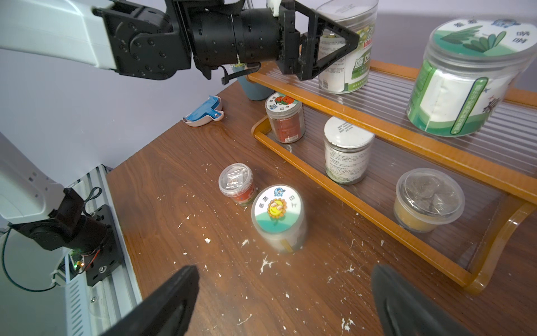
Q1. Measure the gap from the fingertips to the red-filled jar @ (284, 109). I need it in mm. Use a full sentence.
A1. From the end effector fingertips to the red-filled jar @ (284, 109) it is 360 mm.

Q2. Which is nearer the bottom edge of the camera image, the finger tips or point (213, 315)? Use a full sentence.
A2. Point (213, 315) is closer to the bottom edge than the finger tips.

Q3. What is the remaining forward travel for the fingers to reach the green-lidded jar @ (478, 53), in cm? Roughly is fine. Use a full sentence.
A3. To be level with the green-lidded jar @ (478, 53), the gripper must still advance 13 cm.

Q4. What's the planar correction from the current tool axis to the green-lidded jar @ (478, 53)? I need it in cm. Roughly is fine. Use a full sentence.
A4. The alignment correction needed for the green-lidded jar @ (478, 53) in the end effector's frame is 18 cm right and 10 cm up.

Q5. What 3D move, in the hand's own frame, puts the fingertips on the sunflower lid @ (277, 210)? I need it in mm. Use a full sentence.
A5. The hand-frame displacement from the fingertips to the sunflower lid @ (277, 210) is 1 mm left, 99 mm down and 175 mm forward.

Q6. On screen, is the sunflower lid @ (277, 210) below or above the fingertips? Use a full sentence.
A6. The sunflower lid @ (277, 210) appears above the fingertips in the shot.

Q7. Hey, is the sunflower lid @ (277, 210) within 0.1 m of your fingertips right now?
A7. no

